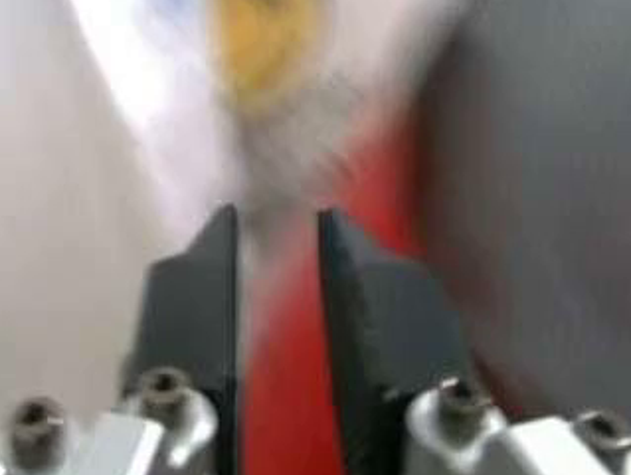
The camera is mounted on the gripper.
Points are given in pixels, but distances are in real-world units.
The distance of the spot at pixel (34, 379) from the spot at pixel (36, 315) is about 3.2 centimeters.
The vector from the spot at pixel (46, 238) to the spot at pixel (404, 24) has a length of 29.6 centimeters.
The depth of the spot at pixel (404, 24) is 51.6 centimeters.
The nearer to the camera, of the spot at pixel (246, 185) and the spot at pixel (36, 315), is the spot at pixel (36, 315).
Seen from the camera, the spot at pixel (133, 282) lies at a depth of 43.6 centimeters.
